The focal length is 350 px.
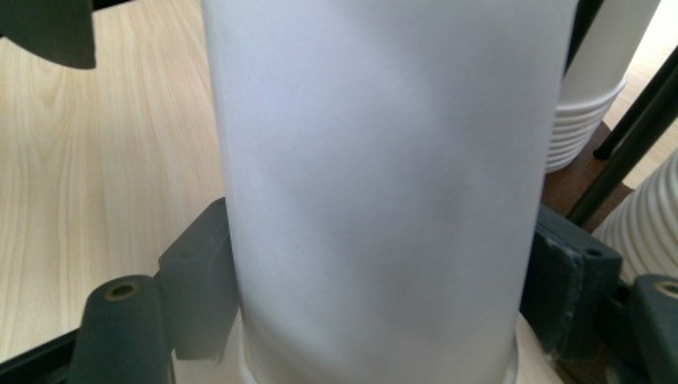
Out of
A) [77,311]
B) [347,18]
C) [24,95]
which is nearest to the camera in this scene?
[347,18]

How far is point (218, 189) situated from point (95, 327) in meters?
0.166

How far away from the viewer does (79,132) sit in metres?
0.256

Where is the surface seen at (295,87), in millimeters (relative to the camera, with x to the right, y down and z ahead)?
(-6, -14, 47)

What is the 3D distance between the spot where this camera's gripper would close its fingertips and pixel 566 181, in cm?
12.6

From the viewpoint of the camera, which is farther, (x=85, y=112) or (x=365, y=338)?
(x=85, y=112)

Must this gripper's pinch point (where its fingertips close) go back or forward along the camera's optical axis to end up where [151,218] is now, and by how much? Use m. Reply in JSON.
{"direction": "forward", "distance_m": 0.089}

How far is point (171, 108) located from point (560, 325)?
0.276 metres

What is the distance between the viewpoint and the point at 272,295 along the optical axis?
0.062m

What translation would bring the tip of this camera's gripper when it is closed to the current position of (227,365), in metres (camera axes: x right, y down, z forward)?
(-0.055, 0.064, 0.032)

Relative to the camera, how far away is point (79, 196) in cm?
21.7

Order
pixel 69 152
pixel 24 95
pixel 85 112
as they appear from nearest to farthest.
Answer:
pixel 69 152 < pixel 85 112 < pixel 24 95

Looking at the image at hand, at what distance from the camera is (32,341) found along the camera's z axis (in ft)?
0.534

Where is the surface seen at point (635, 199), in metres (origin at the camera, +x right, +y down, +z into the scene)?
(0.106, 0.002, 0.123)

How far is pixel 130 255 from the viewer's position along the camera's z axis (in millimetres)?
187

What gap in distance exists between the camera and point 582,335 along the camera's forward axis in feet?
0.219

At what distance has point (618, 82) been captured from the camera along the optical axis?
5.76 inches

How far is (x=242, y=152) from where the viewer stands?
0.056 metres

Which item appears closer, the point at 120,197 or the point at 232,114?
the point at 232,114

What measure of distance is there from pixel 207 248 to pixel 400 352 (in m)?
0.040

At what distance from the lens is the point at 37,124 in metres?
0.267

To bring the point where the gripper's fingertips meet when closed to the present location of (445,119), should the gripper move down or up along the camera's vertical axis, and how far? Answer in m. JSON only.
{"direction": "up", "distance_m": 0.018}

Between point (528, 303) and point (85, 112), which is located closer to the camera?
point (528, 303)

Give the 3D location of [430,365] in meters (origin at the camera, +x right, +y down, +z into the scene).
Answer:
(0.018, 0.033, 0.065)

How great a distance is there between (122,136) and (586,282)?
0.916 ft

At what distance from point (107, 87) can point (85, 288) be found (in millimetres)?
189

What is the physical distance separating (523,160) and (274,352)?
58 millimetres
